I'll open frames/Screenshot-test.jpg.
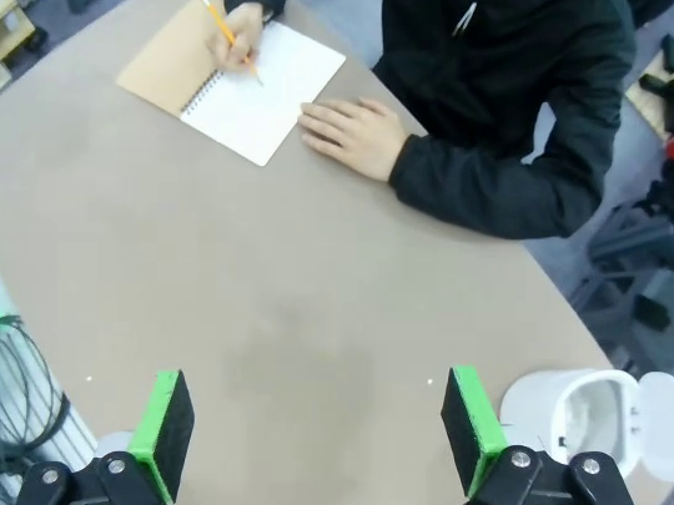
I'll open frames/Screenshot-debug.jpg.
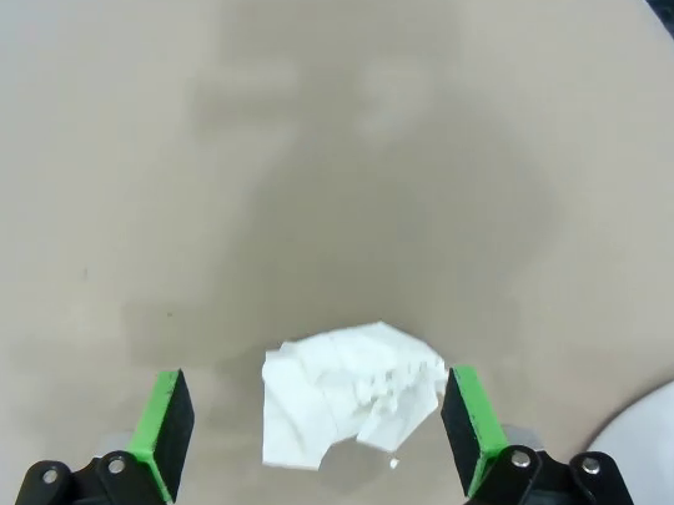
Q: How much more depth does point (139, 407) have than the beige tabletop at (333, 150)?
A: about 3 cm
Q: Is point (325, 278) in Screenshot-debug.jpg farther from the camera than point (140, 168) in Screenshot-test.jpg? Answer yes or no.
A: no
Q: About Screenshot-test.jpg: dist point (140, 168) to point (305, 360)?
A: about 33 cm
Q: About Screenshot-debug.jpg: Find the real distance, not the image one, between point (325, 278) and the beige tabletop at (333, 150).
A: about 5 cm
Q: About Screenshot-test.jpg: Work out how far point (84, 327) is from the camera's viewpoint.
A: about 51 cm
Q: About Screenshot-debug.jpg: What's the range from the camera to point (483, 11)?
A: about 13 cm
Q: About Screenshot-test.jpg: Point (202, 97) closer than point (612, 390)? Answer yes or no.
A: no
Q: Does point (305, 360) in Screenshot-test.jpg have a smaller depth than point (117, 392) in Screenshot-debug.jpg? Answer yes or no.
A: no
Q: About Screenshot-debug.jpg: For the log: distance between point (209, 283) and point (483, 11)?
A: about 14 cm
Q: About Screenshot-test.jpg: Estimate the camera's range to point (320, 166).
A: about 58 cm
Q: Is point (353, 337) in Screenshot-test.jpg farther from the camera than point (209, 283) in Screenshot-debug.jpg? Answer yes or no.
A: yes
